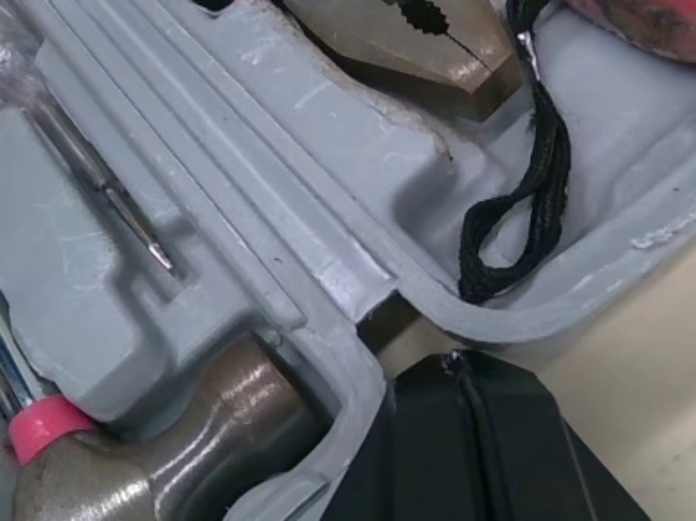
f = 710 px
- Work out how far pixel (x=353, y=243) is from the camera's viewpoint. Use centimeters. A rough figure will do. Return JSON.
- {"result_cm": 10}
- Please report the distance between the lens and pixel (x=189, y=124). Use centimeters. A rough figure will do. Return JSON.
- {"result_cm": 12}
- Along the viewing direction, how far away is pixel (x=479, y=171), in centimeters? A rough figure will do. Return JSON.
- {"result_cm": 11}
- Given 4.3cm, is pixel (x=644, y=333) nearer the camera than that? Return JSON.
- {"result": false}
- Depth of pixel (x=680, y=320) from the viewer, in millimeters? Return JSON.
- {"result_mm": 105}
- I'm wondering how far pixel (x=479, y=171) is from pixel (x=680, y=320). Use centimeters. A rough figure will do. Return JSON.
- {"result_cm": 4}
